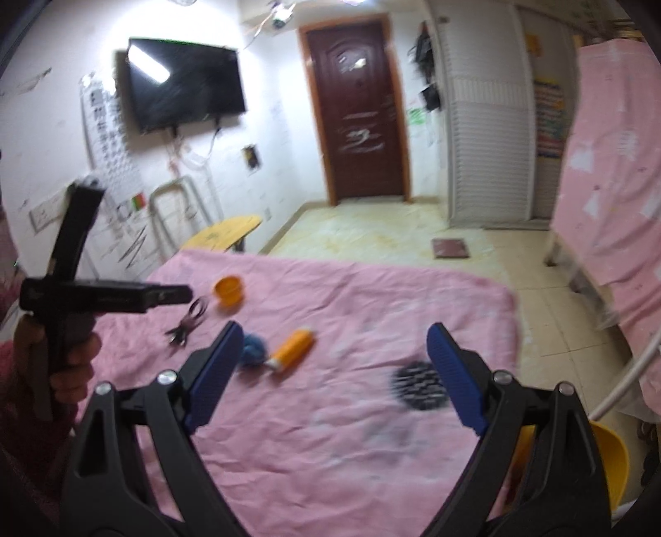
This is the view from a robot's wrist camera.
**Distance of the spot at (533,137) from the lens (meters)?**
1.337 meters

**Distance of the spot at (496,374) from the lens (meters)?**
0.069 meters

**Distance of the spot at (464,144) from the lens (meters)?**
1.563 meters

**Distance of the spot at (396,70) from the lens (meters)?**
1.819 meters

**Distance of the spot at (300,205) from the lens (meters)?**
2.710 meters

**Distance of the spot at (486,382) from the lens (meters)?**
0.068 meters

